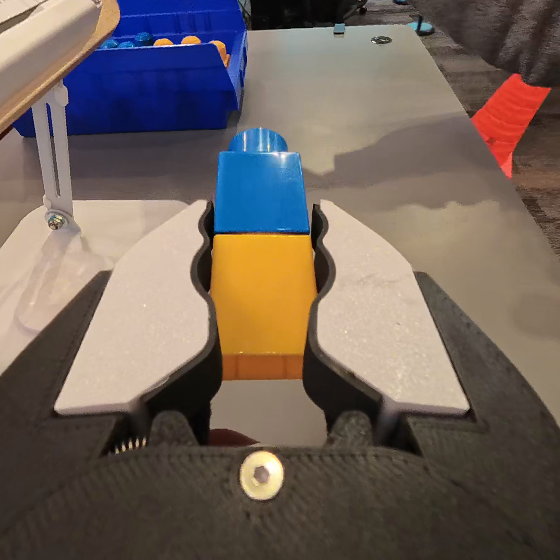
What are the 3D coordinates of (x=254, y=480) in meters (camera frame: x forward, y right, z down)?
(0.056, -0.004, 0.029)

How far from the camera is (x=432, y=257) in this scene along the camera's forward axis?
284 mm

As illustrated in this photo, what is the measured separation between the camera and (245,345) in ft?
0.318

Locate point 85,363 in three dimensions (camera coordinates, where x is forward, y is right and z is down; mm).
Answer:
(70, -38, 16)

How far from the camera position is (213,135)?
1.304ft

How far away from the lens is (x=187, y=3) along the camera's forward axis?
0.441 m

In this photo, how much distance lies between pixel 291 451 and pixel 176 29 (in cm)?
59.2

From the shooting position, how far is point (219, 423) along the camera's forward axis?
0.218 meters

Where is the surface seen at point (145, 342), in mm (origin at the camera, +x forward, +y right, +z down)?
(74, -28, 13)

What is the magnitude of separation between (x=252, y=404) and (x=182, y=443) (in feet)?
0.560

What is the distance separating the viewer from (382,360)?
0.073 meters

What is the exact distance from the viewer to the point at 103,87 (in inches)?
13.80

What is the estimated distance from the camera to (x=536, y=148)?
1.677m

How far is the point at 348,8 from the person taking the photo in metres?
1.802
